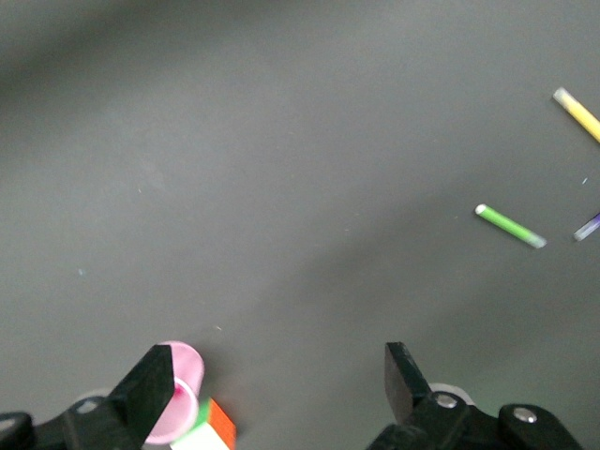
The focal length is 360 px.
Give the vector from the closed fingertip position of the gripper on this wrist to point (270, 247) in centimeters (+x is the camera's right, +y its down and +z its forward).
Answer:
(-3.7, -3.5, 36.5)

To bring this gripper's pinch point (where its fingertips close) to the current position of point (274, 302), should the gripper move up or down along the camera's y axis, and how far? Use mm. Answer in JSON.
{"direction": "down", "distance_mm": 47}

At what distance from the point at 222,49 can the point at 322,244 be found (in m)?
0.30

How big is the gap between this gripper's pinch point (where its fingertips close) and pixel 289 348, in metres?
0.41

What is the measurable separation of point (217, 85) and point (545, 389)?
0.73m

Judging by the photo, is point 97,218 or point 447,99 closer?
point 97,218

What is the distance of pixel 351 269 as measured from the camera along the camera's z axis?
1.809ft

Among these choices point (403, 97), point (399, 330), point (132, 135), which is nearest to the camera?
point (132, 135)

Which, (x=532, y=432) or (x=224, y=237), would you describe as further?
(x=224, y=237)

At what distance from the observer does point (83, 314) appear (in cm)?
50.2

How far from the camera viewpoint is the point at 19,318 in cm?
49.0

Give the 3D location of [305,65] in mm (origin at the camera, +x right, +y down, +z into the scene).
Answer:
(3, -228, 503)

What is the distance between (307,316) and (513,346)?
14.20 inches

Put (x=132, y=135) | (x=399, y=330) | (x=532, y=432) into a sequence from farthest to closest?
(x=399, y=330) → (x=132, y=135) → (x=532, y=432)

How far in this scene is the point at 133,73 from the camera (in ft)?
1.55

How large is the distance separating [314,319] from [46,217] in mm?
397

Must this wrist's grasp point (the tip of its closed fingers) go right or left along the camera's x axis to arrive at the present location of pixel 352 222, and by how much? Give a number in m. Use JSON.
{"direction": "right", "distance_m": 0.085}

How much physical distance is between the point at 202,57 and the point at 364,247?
349mm

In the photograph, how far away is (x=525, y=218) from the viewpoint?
1.908 feet

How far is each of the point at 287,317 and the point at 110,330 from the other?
0.25 m

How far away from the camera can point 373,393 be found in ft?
1.92

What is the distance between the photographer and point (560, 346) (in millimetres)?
623

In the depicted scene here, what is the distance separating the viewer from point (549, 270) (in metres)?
0.60

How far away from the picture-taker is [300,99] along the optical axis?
508 millimetres

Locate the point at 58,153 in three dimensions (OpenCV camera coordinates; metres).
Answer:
(-0.320, -0.099, 0.472)

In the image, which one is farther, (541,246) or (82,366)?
(541,246)

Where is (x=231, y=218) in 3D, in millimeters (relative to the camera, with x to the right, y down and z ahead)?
(-102, -14, 516)
